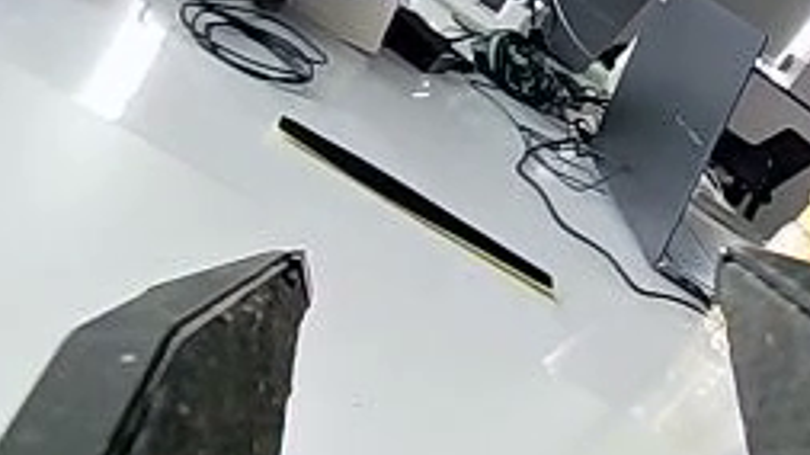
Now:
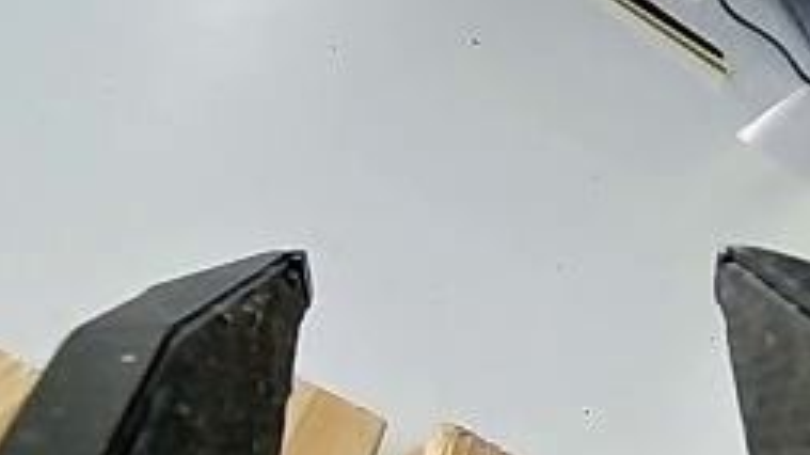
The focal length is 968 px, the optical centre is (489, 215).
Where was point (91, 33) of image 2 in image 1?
out of view
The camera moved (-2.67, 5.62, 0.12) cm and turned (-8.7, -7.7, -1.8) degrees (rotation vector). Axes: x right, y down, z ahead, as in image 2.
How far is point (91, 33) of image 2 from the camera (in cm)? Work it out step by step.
Match in image 1: out of view, so can't triangulate
Estimated depth: about 26.1 cm
